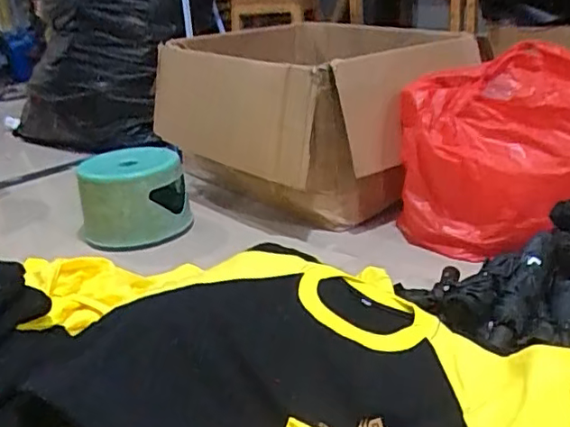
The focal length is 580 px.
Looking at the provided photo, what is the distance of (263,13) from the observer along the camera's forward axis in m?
1.743

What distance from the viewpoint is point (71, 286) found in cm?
92.4

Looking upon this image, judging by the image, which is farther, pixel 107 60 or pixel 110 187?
pixel 107 60

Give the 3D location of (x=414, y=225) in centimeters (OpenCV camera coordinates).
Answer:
(27.4, 2.6, 122.0)

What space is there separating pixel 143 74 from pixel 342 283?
114.4cm

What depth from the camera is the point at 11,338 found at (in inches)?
30.30

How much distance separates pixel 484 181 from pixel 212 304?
640mm

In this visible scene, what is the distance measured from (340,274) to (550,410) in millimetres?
341

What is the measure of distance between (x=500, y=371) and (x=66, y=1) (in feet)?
5.658

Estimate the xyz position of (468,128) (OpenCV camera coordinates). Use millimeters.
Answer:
(344, -160, 1075)

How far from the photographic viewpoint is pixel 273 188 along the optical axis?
1.332 meters

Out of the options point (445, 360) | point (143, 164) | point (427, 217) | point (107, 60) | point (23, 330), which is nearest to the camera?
point (445, 360)

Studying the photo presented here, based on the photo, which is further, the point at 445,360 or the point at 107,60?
the point at 107,60

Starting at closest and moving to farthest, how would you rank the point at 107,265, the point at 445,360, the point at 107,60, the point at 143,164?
the point at 445,360 → the point at 107,265 → the point at 143,164 → the point at 107,60

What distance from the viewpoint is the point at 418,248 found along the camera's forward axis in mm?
1231

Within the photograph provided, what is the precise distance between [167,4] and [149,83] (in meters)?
0.247

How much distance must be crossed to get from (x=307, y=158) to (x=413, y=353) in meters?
0.648

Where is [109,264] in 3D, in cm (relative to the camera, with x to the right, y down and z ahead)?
(-29.4, 8.6, 99.5)

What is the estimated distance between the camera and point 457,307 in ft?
2.701

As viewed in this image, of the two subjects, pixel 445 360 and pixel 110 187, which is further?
pixel 110 187

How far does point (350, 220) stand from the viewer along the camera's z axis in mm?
1337

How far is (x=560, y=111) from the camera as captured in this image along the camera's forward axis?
1.108m

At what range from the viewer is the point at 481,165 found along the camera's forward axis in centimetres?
110.2
